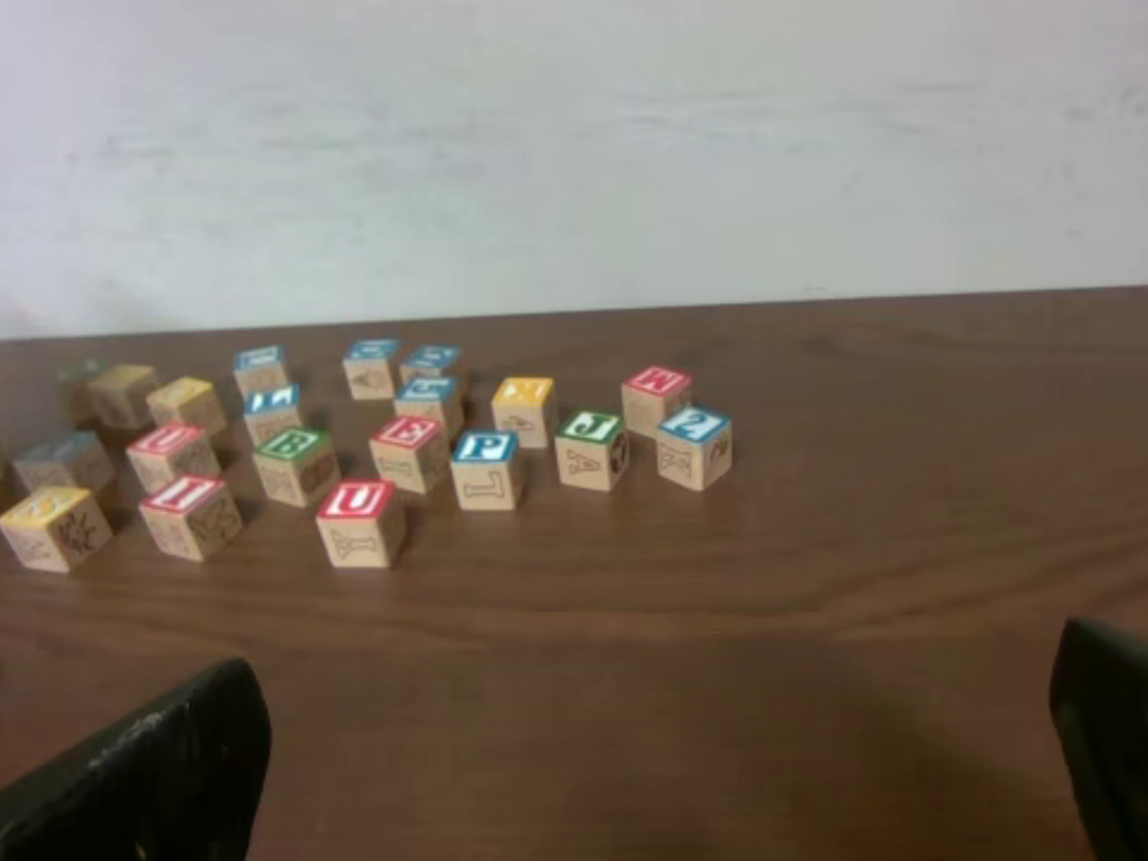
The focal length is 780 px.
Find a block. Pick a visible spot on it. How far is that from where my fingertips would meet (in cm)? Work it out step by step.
Where the fingertips would meet: pixel (633, 711), depth ≈ 9.5 cm
Block: pixel (56, 527), depth ≈ 37.5 cm
Ahead = object depth − fingertip depth = 37.5 − 9.5 = 28.0 cm
Right of the fingertips ≈ -28.2 cm
Down from the fingertips ≈ 1.4 cm
Distance = √(ahead² + right² + down²) = √(28.0² + (-28.2)² + 1.4²) = 39.8 cm
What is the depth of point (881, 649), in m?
0.312
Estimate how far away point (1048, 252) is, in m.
0.592
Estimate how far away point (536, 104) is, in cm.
54.6
